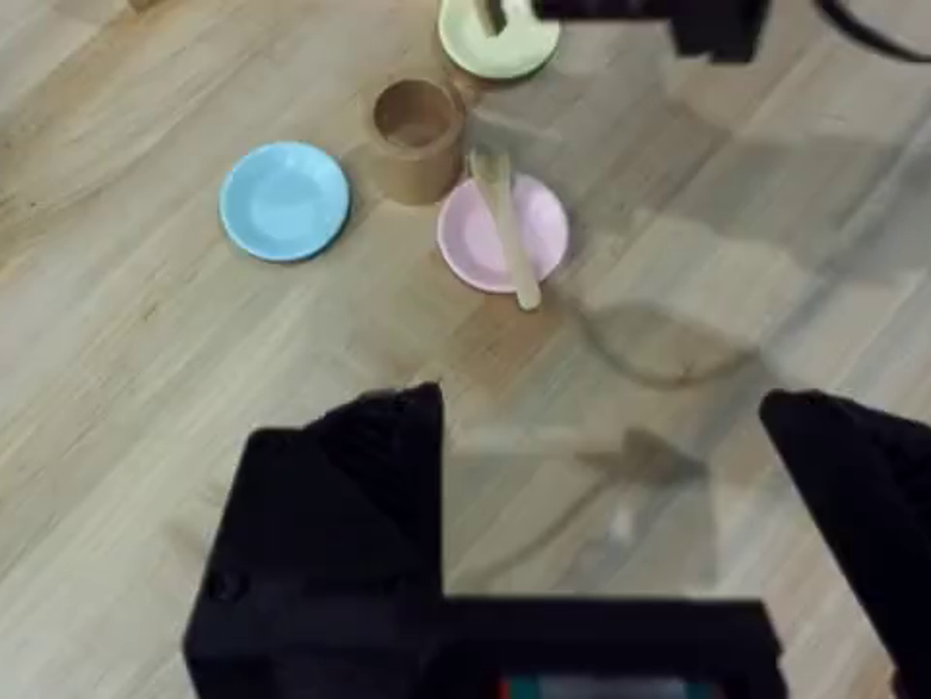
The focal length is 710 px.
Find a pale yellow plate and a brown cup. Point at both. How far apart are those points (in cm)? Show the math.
Pale yellow plate: at (503, 57), depth ~ 46.6 cm
Brown cup: at (414, 119), depth ~ 42.9 cm
Offset in the image plane ~ 7.8 cm
Depth offset = 46.6 - 42.9 = 3.7 cm
Straight-line distance = sqrt(offset in the image plane**2 + depth offset**2) = sqrt(7.8**2 + 3.7**2) = 8.6 cm
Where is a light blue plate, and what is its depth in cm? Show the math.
Position in the image: (284, 204)
Edge pixels: (220, 201), (348, 201)
Size in pixels = 348 - 220 = 128 px
Physical size ~ 7.9 cm
Distance = focal length * physical size / size in pixels = 710 * 7.9 / 128 = 43.8 cm
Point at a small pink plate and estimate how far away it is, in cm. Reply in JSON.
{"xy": [470, 243], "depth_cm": 43.5}
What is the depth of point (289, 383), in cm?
42.0
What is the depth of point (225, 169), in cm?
45.3
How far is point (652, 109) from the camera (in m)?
0.462
